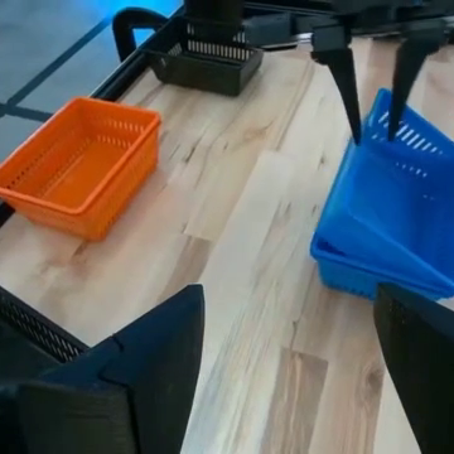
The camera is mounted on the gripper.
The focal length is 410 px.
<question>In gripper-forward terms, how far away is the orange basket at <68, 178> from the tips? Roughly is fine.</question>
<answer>36 centimetres.</answer>
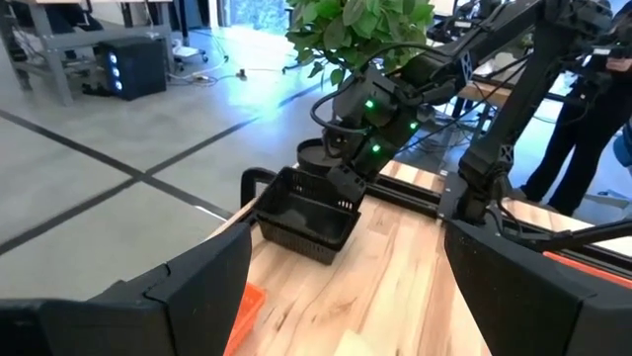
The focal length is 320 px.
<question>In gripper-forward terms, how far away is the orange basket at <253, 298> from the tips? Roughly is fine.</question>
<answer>23 centimetres.</answer>
